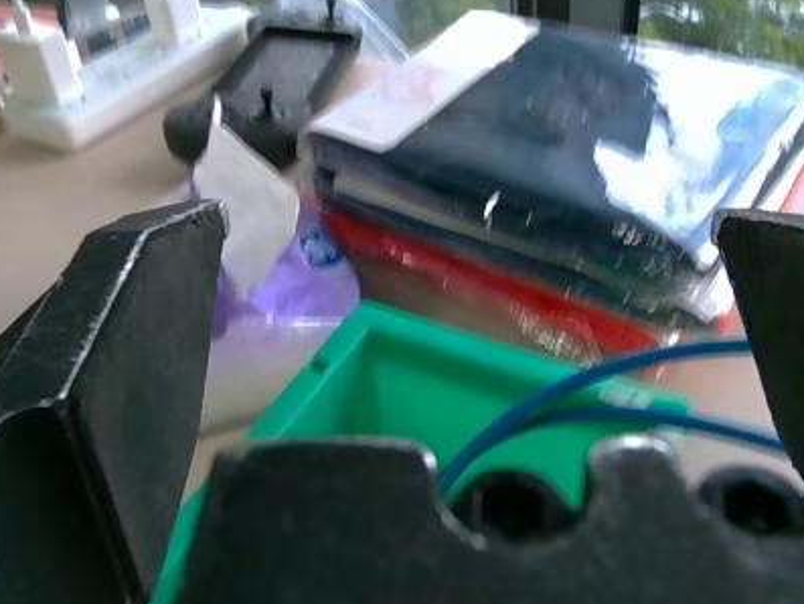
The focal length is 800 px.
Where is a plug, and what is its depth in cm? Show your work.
Location: (37, 59)
Opposite edges: (28, 21), (53, 104)
Apparent span = √((53 - 28)² + (104 - 21)²) = 87 px
Physical span ≈ 6.8 cm
Depth = focal length × physical span / apparent span = 800 × 6.8 / 87 = 62.5 cm
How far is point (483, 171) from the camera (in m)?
0.40
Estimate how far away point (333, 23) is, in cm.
71.2
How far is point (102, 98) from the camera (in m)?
0.64
